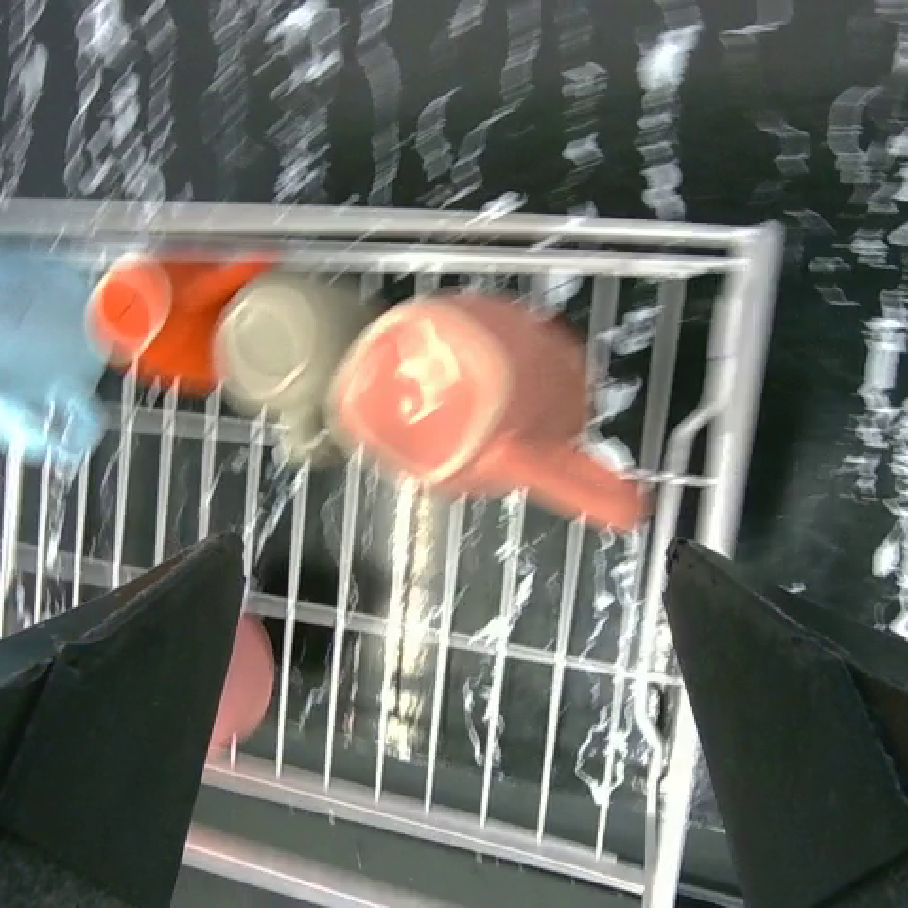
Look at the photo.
If a reach ended at the orange-red mug @ x=154, y=307 instead of the salmon-pink mug @ x=460, y=388, which way must the arm go to fix it, left or right?

Right.

If this image were split down the middle into two tiles, which tile would lack the orange-red mug @ x=154, y=307, right or left?

Right.

